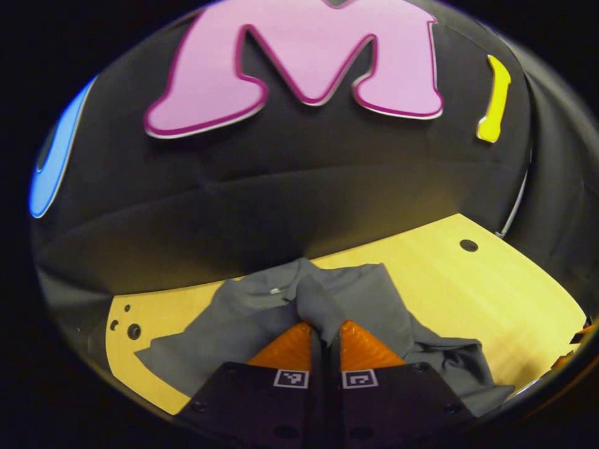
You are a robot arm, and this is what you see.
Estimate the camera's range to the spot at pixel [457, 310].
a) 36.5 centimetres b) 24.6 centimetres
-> b)
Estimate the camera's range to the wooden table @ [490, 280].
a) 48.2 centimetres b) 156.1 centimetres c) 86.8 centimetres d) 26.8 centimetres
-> d)
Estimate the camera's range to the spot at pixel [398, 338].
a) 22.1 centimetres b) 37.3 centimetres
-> a)
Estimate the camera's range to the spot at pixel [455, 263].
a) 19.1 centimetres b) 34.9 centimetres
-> b)
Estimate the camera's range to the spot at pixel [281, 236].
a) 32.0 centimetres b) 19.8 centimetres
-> a)
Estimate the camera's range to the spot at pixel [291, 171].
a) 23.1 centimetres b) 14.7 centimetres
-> a)
